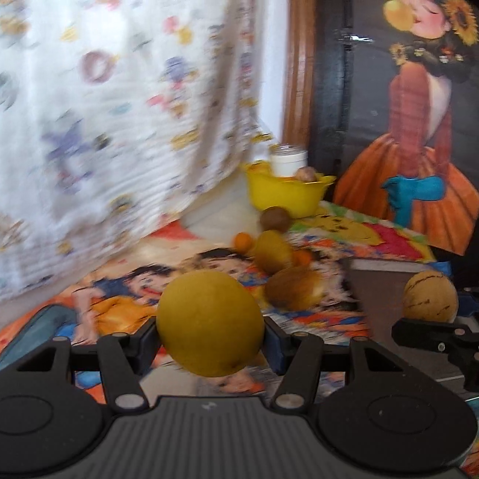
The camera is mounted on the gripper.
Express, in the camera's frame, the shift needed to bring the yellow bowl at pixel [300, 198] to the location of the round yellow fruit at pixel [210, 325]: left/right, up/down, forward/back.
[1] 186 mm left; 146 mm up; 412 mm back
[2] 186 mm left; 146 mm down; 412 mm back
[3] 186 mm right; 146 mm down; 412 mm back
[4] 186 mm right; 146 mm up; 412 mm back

2

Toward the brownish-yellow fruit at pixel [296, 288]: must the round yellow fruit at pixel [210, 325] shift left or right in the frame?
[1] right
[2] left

1

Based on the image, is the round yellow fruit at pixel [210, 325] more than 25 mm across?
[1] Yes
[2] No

1

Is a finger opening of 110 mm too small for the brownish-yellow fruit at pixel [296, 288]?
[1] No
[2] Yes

1

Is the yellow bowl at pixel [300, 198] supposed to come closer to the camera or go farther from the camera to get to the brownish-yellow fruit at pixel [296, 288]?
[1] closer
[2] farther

1

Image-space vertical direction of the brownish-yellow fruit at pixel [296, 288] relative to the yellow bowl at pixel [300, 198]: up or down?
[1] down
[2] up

1

